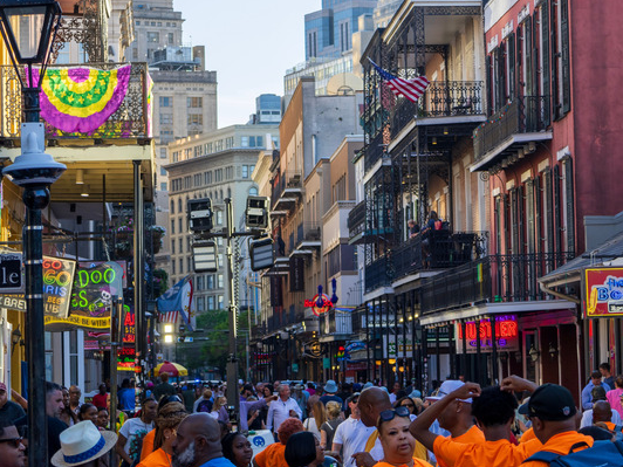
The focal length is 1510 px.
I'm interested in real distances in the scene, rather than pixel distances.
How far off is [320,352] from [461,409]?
61154mm

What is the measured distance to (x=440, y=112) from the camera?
119ft

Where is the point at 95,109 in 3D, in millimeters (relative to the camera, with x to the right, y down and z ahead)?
(-3022, -1736, 21183)

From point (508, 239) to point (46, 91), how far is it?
625 inches

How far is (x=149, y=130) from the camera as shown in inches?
856

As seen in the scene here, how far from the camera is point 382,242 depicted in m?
50.4

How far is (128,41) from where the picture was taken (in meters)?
51.8

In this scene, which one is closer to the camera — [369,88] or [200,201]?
[200,201]

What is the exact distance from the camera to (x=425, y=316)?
35.9 m

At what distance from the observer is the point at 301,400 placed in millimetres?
31499

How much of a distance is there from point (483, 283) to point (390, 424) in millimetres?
23692

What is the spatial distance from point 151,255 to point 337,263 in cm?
1487

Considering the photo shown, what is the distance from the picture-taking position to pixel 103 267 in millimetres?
22266

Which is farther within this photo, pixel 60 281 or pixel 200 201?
pixel 200 201

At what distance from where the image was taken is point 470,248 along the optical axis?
36839mm

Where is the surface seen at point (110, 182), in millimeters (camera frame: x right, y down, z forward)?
(-3315, -851, 24992)

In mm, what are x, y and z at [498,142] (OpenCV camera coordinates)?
(3938, -1926, 31913)

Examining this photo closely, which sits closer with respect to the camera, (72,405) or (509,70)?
(72,405)

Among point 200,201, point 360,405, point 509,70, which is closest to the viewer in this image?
point 360,405

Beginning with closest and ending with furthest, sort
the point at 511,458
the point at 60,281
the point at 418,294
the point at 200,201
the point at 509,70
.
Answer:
the point at 511,458, the point at 60,281, the point at 200,201, the point at 509,70, the point at 418,294

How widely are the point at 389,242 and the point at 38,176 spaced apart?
37.6m

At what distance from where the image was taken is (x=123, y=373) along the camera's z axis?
5789cm

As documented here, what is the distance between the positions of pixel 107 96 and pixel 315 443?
1251 centimetres
